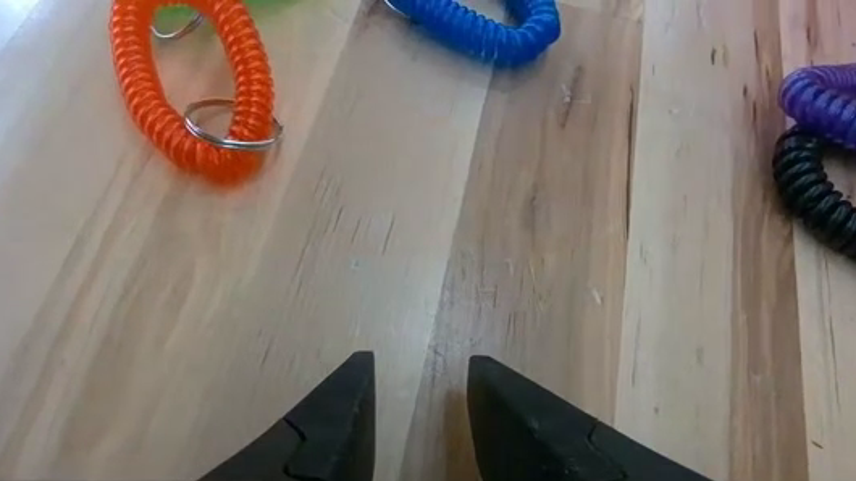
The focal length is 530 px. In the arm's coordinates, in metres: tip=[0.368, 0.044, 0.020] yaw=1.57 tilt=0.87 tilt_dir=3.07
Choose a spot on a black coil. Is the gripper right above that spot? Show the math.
Black coil: pixel (847, 228)
Spot straight below the gripper: (416, 398)
Offset right in the picture ≈ 0.111 m
Offset up in the picture ≈ 0.042 m
Picture right, in the arm's axes = (cos(yaw), sin(yaw)) = (cos(1.57), sin(1.57)) = (0.001, 1.000)
Picture up, in the arm's axes = (-sin(yaw), cos(yaw)) = (-1.000, 0.001)
Move = offset right * picture right + offset up * picture up = 0.111 * (0.001, 1.000) + 0.042 * (-1.000, 0.001) = (-0.042, 0.111) m
Target = tip + move = (0.368, 0.044) + (-0.042, 0.111) = (0.326, 0.155) m
Length of the move = sqrt((-0.042)^2 + 0.111^2) = 0.119 m
Lined up (within 0.02 m)? 0.119 >= 0.02, so no
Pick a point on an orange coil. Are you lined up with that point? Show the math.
Orange coil: pixel (197, 155)
Spot straight below the gripper: (416, 398)
Offset right in the picture ≈ -0.054 m
Offset up in the picture ≈ 0.056 m
Picture right, in the arm's axes = (cos(yaw), sin(yaw)) = (cos(1.57), sin(1.57)) = (0.001, 1.000)
Picture up, in the arm's axes = (-sin(yaw), cos(yaw)) = (-1.000, 0.001)
Move = offset right * picture right + offset up * picture up = -0.054 * (0.001, 1.000) + 0.056 * (-1.000, 0.001) = (-0.056, -0.054) m
Target = tip + move = (0.368, 0.044) + (-0.056, -0.054) = (0.312, -0.010) m
Length of the move = sqrt((-0.056)^2 + (-0.054)^2) = 0.078 m
Lined up (within 0.02 m)? 0.078 >= 0.02, so no
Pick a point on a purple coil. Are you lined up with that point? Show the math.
Purple coil: pixel (829, 94)
Spot straight below the gripper: (416, 398)
Offset right in the picture ≈ 0.108 m
Offset up in the picture ≈ 0.074 m
Picture right, in the arm's axes = (cos(yaw), sin(yaw)) = (cos(1.57), sin(1.57)) = (0.001, 1.000)
Picture up, in the arm's axes = (-sin(yaw), cos(yaw)) = (-1.000, 0.001)
Move = offset right * picture right + offset up * picture up = 0.108 * (0.001, 1.000) + 0.074 * (-1.000, 0.001) = (-0.074, 0.108) m
Target = tip + move = (0.368, 0.044) + (-0.074, 0.108) = (0.294, 0.152) m
Length of the move = sqrt((-0.074)^2 + 0.108^2) = 0.131 m
Lined up (within 0.02 m)? 0.131 >= 0.02, so no
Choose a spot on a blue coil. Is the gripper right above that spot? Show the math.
Blue coil: pixel (506, 46)
Spot straight below the gripper: (416, 398)
Offset right in the picture ≈ 0.027 m
Offset up in the picture ≈ 0.097 m
Picture right, in the arm's axes = (cos(yaw), sin(yaw)) = (cos(1.57), sin(1.57)) = (0.001, 1.000)
Picture up, in the arm's axes = (-sin(yaw), cos(yaw)) = (-1.000, 0.001)
Move = offset right * picture right + offset up * picture up = 0.027 * (0.001, 1.000) + 0.097 * (-1.000, 0.001) = (-0.097, 0.027) m
Target = tip + move = (0.368, 0.044) + (-0.097, 0.027) = (0.271, 0.071) m
Length of the move = sqrt((-0.097)^2 + 0.027^2) = 0.101 m
Lined up (within 0.02 m)? 0.101 >= 0.02, so no
